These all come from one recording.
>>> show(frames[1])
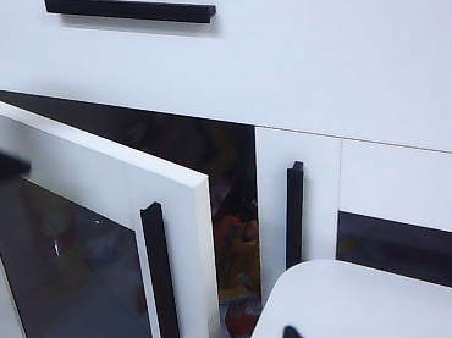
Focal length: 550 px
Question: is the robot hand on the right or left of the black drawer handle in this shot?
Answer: right

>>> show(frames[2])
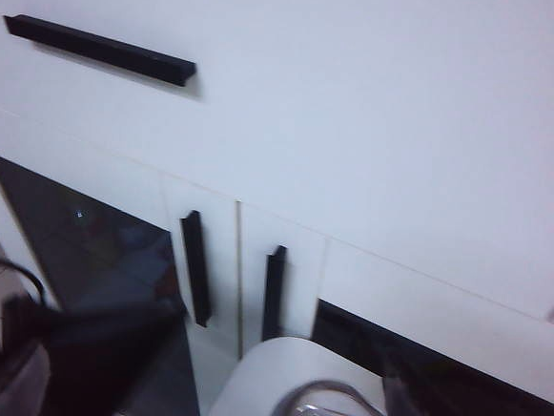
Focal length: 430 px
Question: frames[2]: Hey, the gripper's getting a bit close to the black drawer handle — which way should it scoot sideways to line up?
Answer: left

